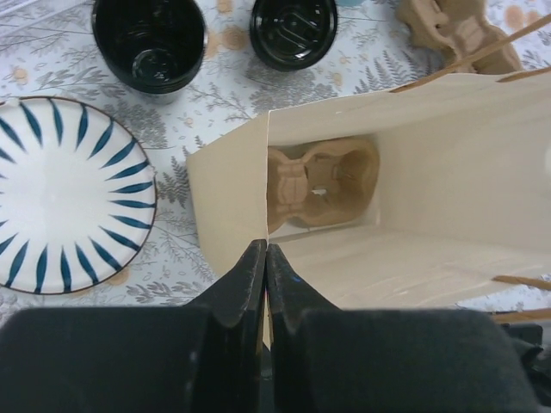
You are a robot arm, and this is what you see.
What is the true 3D distance from the spot at (x=340, y=66) to the spot at (x=152, y=22)? Measure in m.

0.245

Where in the image do you see a lidless black cup, and how far from the camera (in m)? Write 'N/A' for anything that's not in the picture.

(x=149, y=38), 0.333 meters

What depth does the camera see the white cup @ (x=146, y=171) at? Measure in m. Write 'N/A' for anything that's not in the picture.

N/A

